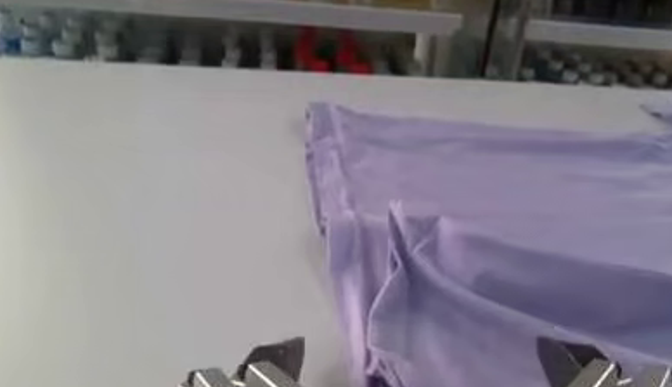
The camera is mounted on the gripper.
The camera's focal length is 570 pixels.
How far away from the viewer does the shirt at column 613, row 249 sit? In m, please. Around 0.328 metres.
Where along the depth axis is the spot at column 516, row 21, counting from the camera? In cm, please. Around 93.8 centimetres.
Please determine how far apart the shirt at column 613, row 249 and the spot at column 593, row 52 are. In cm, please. Around 115.3 centimetres.
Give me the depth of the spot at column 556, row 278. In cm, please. Around 27.6 centimetres.
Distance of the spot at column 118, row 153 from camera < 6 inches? No.
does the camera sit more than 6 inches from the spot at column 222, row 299 Yes.
